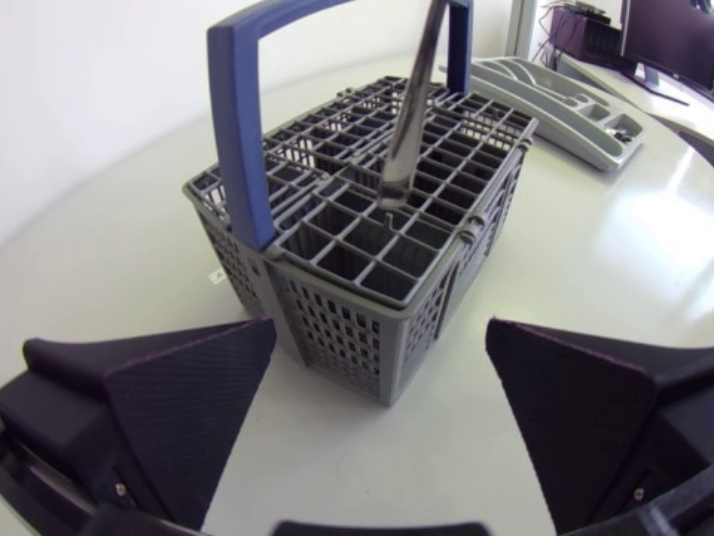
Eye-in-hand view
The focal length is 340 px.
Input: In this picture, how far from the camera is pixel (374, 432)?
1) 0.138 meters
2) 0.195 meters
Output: 2
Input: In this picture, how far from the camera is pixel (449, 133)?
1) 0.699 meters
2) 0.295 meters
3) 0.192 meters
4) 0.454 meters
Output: 3
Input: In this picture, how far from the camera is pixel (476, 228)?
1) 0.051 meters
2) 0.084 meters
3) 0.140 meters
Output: 3
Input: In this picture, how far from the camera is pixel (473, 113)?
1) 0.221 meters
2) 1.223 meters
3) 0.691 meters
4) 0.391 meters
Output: 1
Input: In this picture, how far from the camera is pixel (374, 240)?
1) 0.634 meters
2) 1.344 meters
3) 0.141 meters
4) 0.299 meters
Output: 3
